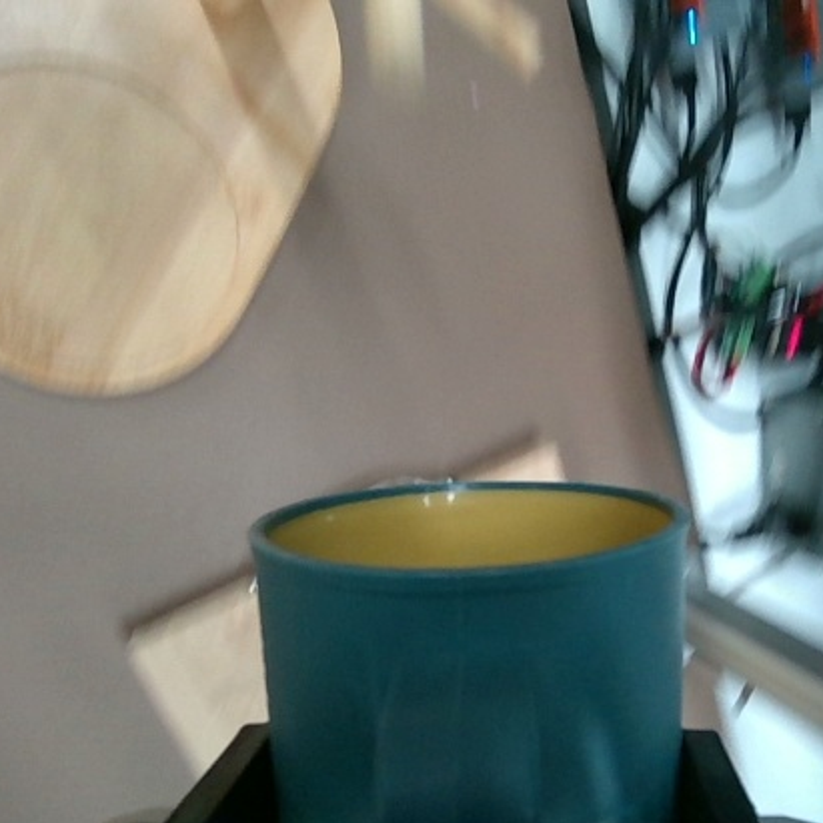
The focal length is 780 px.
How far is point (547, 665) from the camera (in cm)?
10.7
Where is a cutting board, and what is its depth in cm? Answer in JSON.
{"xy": [97, 161], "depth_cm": 31.3}
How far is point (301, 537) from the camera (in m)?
0.150
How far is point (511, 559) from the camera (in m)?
0.169
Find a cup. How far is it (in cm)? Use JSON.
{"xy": [475, 639], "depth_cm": 10.4}
